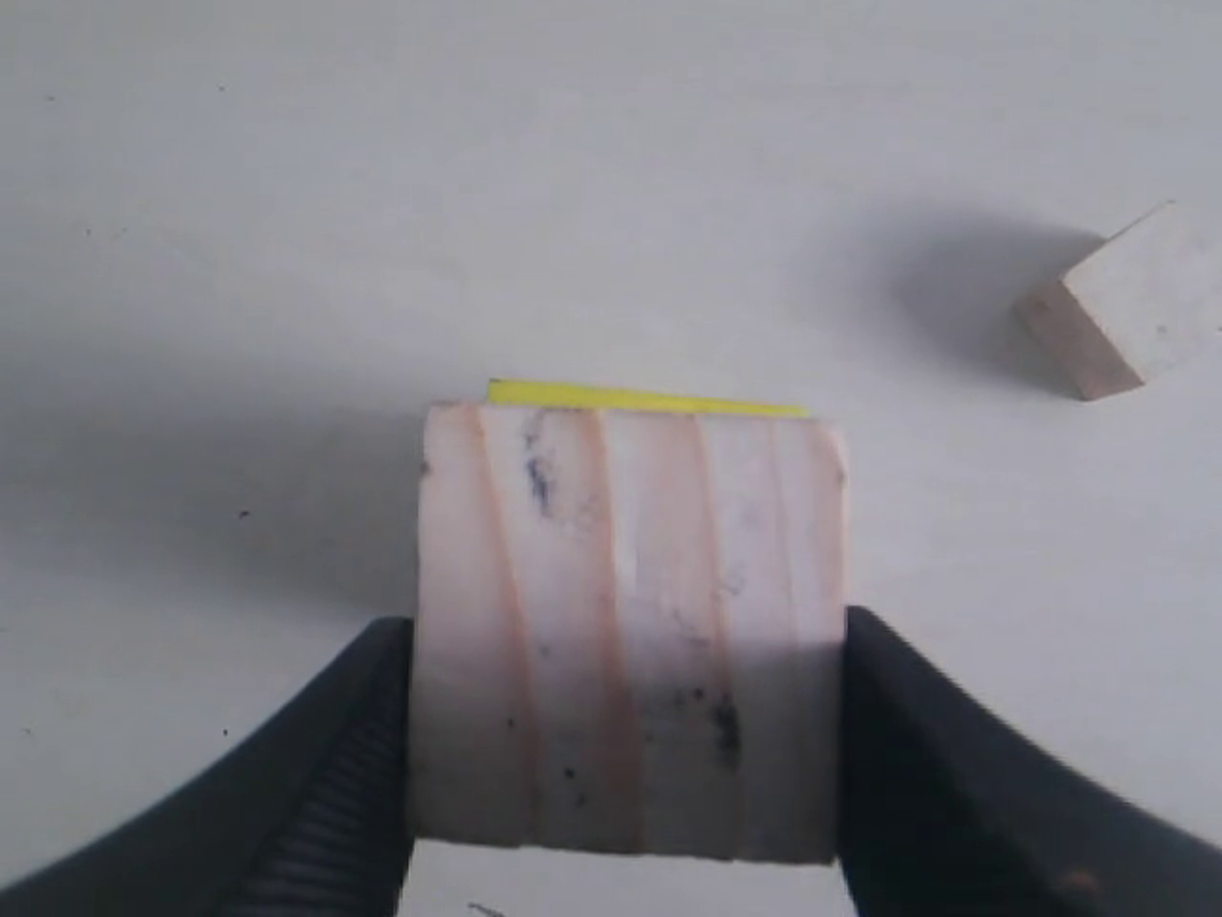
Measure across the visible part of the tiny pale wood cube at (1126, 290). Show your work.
Actual size ≈ 3.8 cm
Edges: (1098, 249), (1175, 363)
Size in the image = √((1175 − 1098)² + (363 − 249)²) = 138 px
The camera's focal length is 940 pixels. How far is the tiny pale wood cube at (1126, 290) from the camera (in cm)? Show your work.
Distance = focal length × actual size ÷ size in the image = 940 × 3.8 ÷ 138 = 25.9 cm
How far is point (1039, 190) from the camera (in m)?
0.31
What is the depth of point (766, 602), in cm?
10.4
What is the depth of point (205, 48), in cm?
33.8
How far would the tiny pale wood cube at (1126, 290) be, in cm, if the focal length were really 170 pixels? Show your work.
Distance = focal length × actual size ÷ size in the image = 170 × 3.8 ÷ 138 = 4.7 cm
